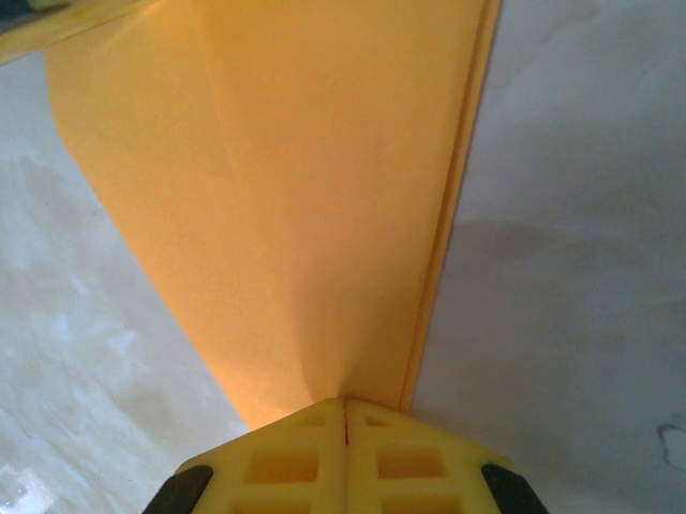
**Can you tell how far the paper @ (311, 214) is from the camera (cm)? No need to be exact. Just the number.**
8

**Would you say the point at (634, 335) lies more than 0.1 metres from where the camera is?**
nope

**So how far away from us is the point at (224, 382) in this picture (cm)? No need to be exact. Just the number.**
11

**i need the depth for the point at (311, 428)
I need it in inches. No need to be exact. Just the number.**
3

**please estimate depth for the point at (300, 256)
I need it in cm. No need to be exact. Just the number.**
8

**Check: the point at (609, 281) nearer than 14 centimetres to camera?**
yep

